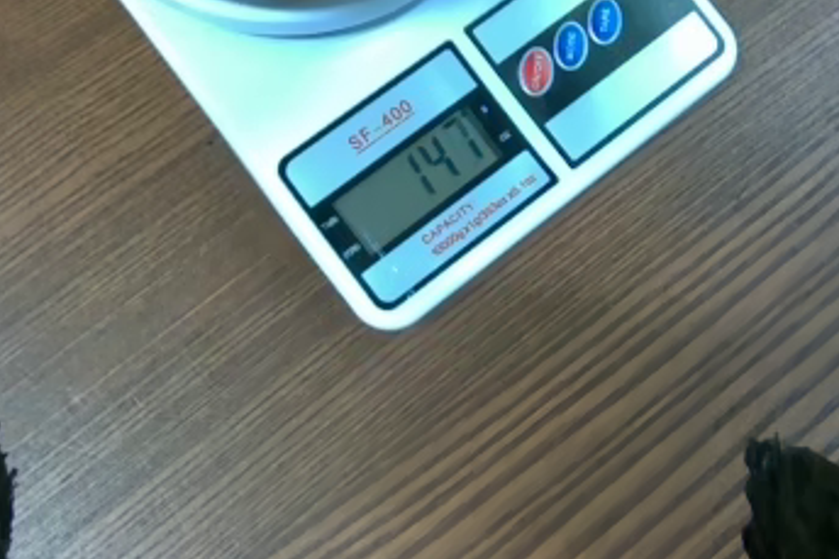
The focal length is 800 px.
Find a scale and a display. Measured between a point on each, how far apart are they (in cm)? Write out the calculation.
Scale: pixel (430, 96), depth ≈ 24.5 cm
Display: pixel (447, 159), depth ≈ 24.2 cm
Offset across the image ≈ 2.0 cm
Depth offset = 24.5 - 24.2 = 0.3 cm
Distance = √(offset across the image² + depth offset²) = √(2.0² + 0.3²) = 2.0 cm
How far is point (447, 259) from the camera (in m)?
0.238
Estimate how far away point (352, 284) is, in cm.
23.4
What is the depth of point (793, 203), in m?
0.262
